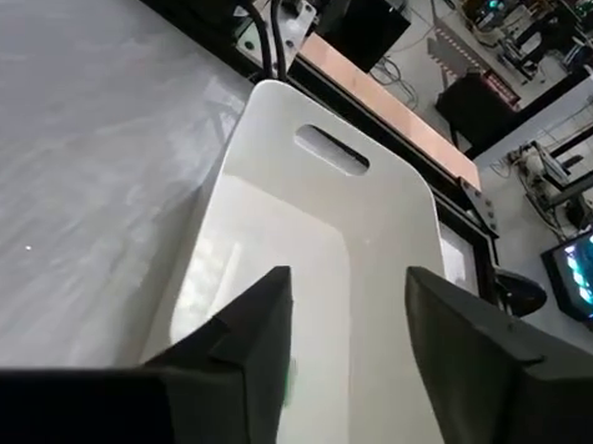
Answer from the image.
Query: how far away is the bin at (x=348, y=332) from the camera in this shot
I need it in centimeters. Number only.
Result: 27.6
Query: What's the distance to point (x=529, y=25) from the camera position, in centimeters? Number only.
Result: 453.0
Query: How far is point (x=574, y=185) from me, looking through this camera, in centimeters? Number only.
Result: 328.4
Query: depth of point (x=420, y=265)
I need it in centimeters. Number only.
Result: 25.4
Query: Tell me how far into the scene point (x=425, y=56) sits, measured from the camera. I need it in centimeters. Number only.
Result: 364.8
